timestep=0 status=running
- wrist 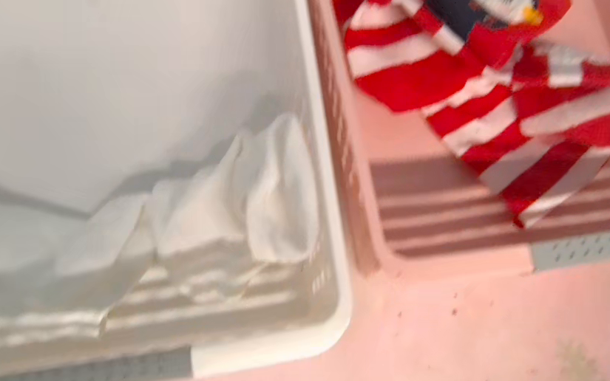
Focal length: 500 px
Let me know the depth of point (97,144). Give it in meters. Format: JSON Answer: {"value_m": 0.296}
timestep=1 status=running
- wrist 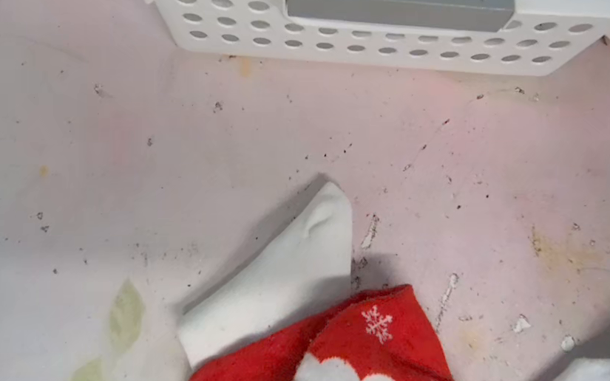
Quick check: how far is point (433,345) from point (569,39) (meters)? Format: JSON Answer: {"value_m": 0.134}
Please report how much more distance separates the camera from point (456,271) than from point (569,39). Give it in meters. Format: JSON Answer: {"value_m": 0.032}
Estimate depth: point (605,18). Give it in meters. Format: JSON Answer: {"value_m": 0.179}
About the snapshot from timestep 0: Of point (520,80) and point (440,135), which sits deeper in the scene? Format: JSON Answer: {"value": "point (440,135)"}
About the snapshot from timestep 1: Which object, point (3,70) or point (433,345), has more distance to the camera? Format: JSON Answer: {"value": "point (3,70)"}
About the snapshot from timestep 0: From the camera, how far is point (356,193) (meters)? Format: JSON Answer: {"value_m": 0.218}
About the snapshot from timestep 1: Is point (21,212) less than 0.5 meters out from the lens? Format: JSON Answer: {"value": true}
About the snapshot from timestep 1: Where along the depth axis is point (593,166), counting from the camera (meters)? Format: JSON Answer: {"value_m": 0.251}
